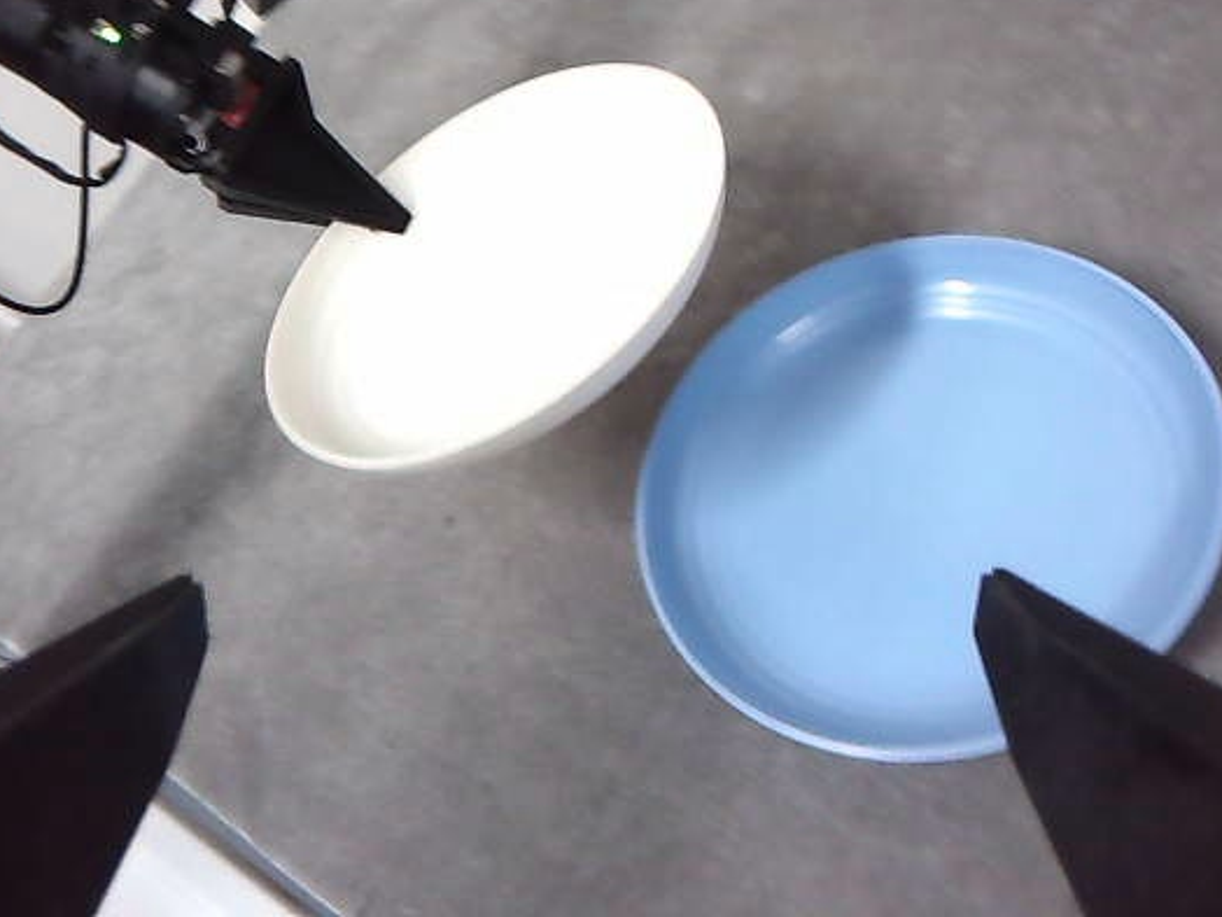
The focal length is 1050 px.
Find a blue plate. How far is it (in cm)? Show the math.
Pixel: (943, 486)
Edges: (677, 648), (1187, 336)
Apparent size = √((1187 - 677)² + (648 - 336)²) = 598 px
True size ≈ 19.8 cm
Depth = focal length · true size / apparent size = 1050 · 19.8 / 598 = 34.8 cm
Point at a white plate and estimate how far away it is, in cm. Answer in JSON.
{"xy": [504, 267], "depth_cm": 43.2}
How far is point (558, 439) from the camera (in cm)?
47.5
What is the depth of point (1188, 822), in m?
0.085
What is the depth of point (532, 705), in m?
0.409
